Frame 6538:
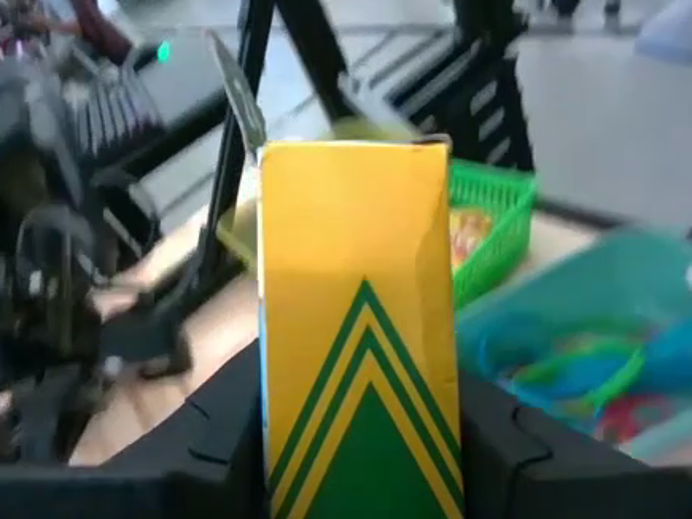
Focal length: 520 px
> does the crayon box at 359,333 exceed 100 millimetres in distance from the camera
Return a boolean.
False
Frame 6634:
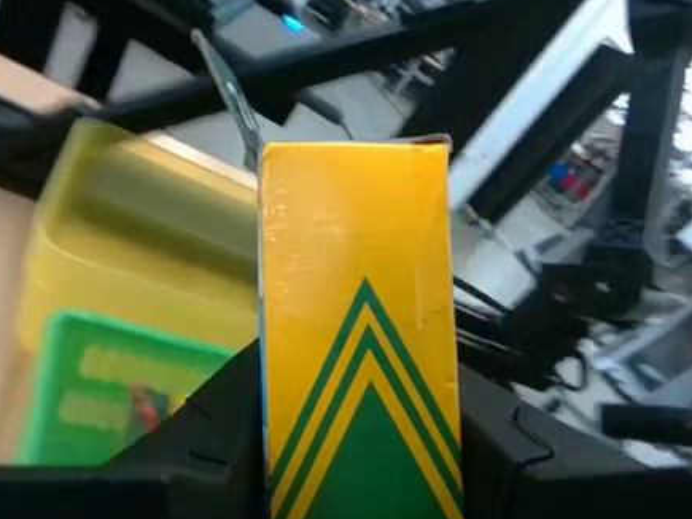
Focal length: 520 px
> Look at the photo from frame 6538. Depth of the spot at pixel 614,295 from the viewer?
Approximately 327 millimetres.
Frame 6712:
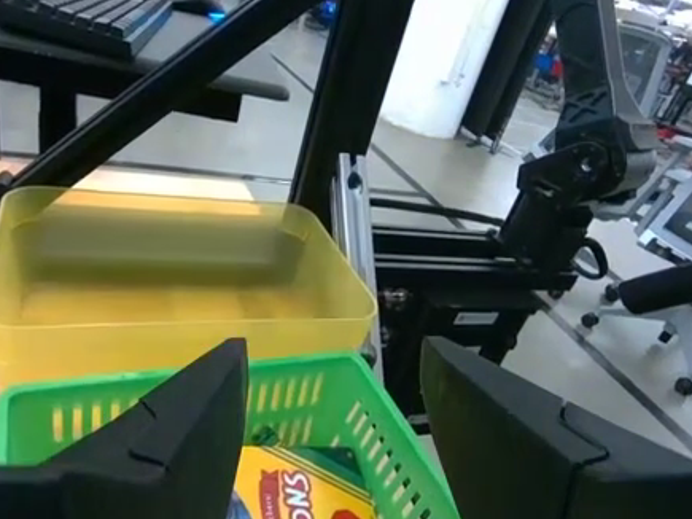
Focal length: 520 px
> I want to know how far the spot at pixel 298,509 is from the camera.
Approximately 190 millimetres.
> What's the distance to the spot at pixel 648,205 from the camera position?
Approximately 2261 millimetres.
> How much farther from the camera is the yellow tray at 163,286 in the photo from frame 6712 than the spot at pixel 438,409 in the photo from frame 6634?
262 millimetres.
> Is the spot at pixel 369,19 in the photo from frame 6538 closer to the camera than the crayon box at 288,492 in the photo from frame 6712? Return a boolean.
False
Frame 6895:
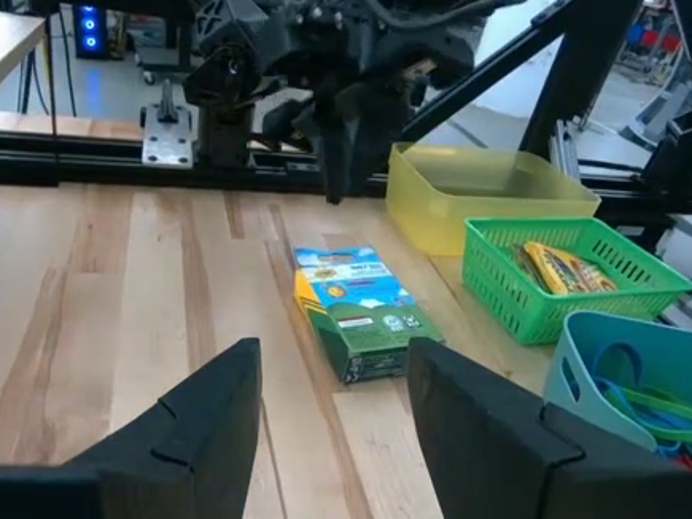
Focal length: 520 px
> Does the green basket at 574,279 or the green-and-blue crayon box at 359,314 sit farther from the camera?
The green basket.
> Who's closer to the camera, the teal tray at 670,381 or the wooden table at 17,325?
The wooden table.
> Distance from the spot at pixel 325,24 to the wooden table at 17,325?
Approximately 281 millimetres.
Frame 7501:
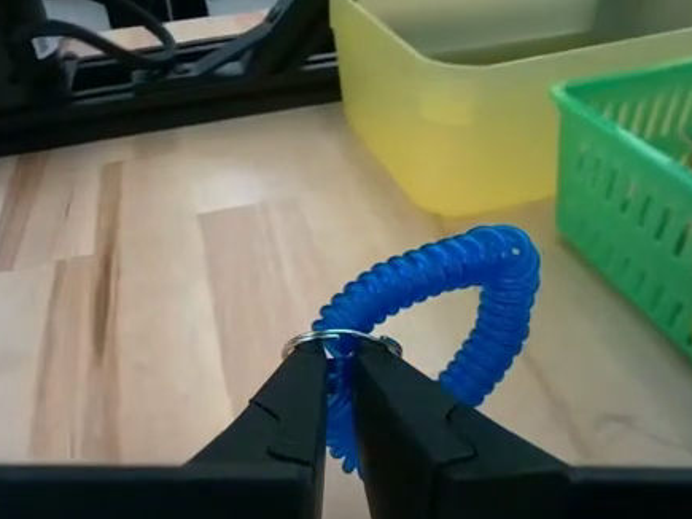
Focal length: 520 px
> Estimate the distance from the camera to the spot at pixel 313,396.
Approximately 77 millimetres.
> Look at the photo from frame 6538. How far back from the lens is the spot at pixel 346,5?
Approximately 3570 millimetres.
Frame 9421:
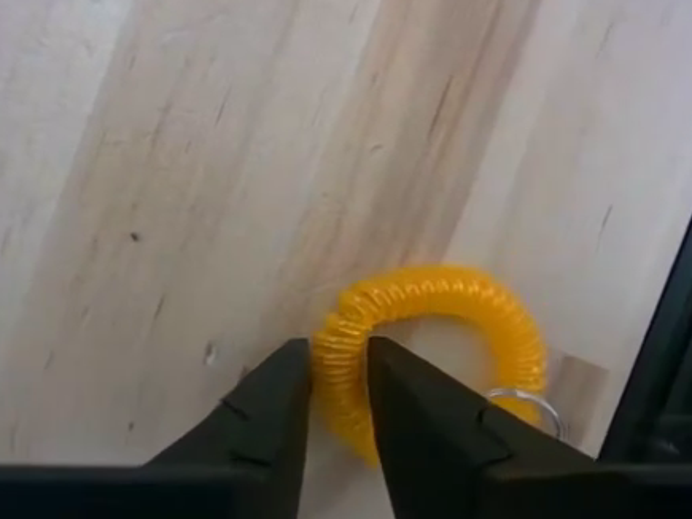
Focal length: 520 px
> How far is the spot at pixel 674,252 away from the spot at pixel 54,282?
Approximately 139 millimetres.
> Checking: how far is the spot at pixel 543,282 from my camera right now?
Approximately 122 millimetres.
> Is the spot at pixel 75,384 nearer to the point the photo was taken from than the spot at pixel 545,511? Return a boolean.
False
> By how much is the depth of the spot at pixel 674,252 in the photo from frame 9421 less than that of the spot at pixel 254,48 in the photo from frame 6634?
513 millimetres.
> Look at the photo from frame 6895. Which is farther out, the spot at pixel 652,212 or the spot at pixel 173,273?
The spot at pixel 652,212.
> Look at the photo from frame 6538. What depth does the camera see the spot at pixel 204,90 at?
Approximately 834 millimetres.
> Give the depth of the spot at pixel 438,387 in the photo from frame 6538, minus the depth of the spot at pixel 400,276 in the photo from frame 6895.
-388 millimetres.
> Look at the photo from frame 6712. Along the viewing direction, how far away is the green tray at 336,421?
Approximately 243 millimetres.
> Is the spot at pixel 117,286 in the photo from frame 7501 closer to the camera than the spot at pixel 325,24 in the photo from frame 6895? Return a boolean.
True
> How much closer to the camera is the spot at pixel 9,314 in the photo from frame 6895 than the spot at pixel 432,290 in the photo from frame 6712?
121 millimetres.
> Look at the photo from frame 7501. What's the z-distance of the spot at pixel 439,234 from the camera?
Approximately 209 millimetres.
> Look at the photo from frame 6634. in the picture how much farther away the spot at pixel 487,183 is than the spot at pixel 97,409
Approximately 3781 millimetres.
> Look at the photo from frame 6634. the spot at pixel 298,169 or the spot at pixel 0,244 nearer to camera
The spot at pixel 298,169.
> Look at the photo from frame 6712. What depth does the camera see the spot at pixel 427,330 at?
Approximately 446 millimetres.
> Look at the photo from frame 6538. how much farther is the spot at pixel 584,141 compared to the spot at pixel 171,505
Approximately 1731 millimetres.
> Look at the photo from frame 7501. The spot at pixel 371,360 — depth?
Approximately 93 millimetres.
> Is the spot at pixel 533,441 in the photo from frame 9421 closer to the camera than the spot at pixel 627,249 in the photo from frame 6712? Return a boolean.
True
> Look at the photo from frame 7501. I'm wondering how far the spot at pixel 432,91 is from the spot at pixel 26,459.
Approximately 169 millimetres.
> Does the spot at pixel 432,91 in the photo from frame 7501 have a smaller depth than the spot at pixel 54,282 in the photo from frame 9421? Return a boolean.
False
